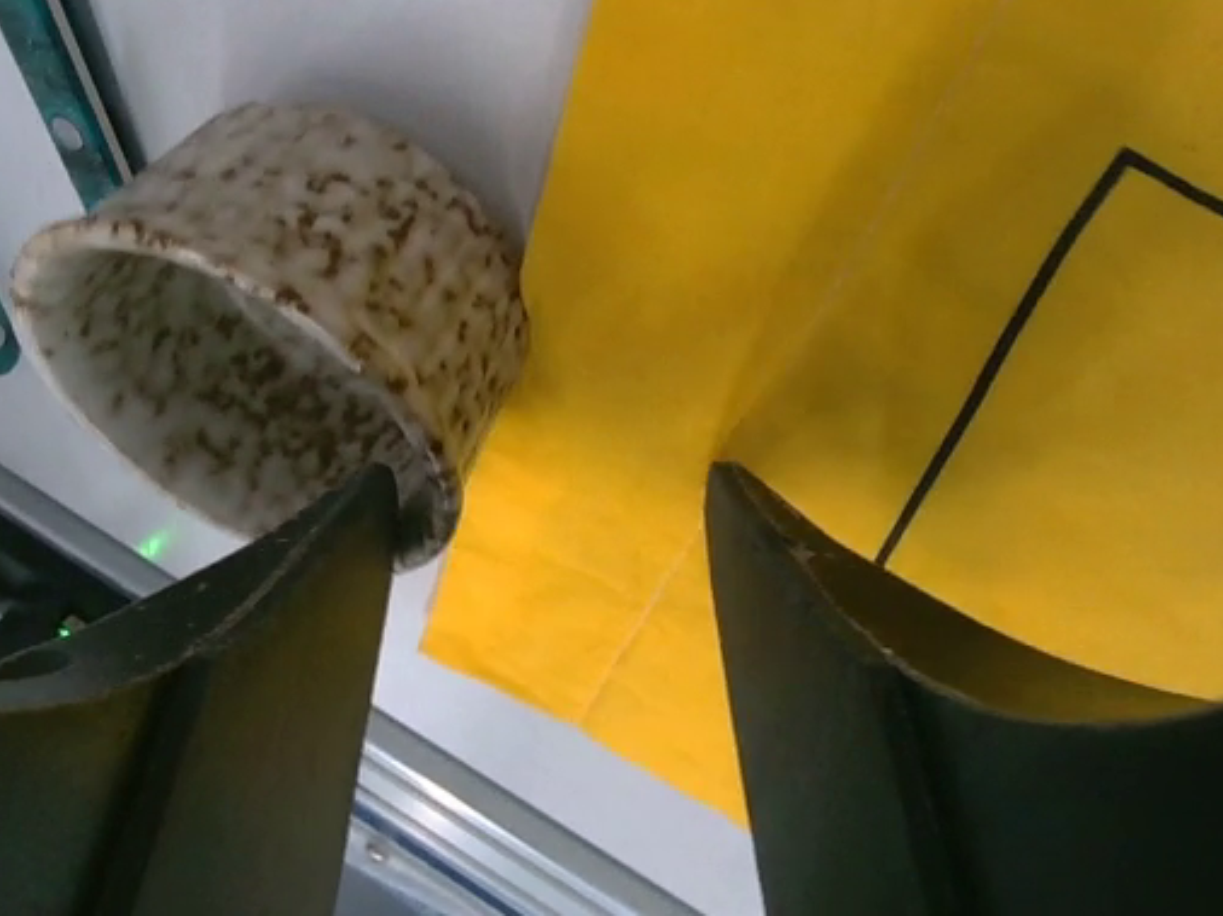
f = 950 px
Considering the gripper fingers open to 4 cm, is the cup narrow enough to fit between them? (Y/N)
N

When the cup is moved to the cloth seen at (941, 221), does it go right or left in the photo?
right

